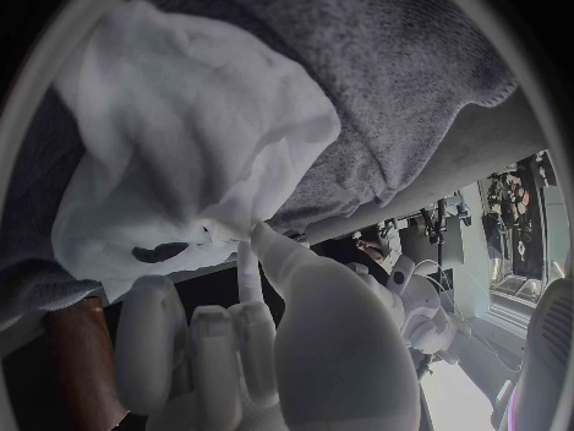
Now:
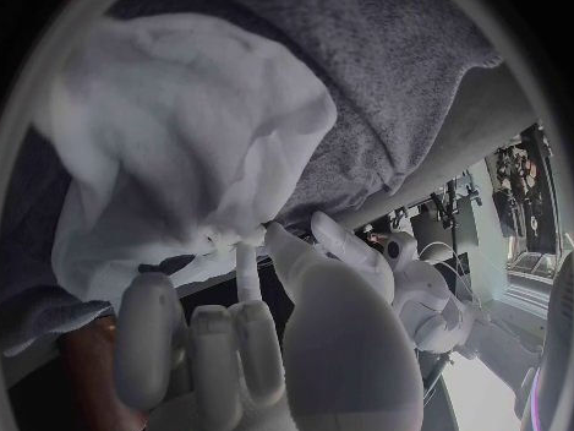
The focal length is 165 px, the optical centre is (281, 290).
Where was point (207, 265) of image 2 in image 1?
[199, 254]
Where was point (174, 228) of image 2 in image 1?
[174, 216]
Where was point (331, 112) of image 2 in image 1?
[335, 127]
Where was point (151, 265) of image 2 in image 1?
[145, 249]
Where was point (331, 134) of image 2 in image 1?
[331, 147]
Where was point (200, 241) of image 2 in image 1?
[196, 231]
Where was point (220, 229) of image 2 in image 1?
[218, 222]
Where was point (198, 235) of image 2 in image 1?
[196, 225]
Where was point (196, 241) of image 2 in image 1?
[192, 230]
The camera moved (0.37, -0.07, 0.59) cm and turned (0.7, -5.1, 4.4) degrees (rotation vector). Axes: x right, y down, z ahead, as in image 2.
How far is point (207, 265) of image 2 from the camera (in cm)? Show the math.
Same point in image 1: (199, 254)
Lens distortion: too large to triangulate
Estimated depth ~ 16.2 cm
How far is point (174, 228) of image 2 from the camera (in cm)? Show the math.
Same point in image 1: (174, 216)
Lens distortion: too large to triangulate
Estimated depth ~ 7.6 cm
